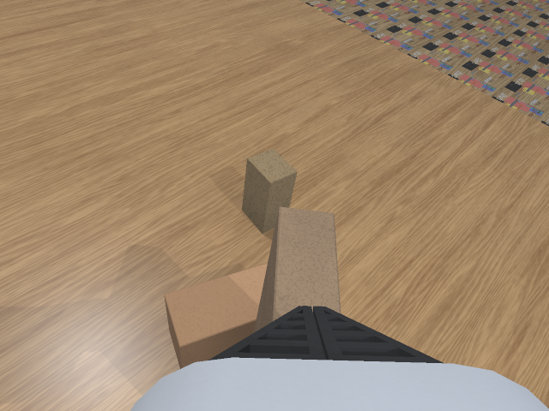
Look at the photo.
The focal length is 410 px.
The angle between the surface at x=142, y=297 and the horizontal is 0°.
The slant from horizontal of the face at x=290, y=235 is 0°.
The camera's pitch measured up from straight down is 43°.
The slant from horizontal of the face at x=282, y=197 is 90°.
